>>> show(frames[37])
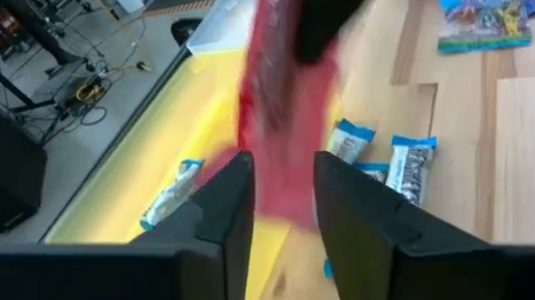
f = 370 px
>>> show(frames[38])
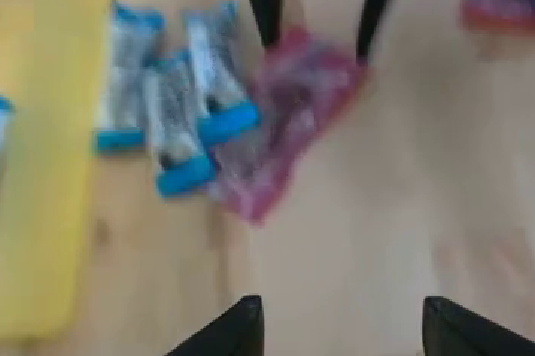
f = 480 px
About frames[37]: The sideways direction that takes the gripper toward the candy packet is right.
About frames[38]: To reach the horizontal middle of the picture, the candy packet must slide right.
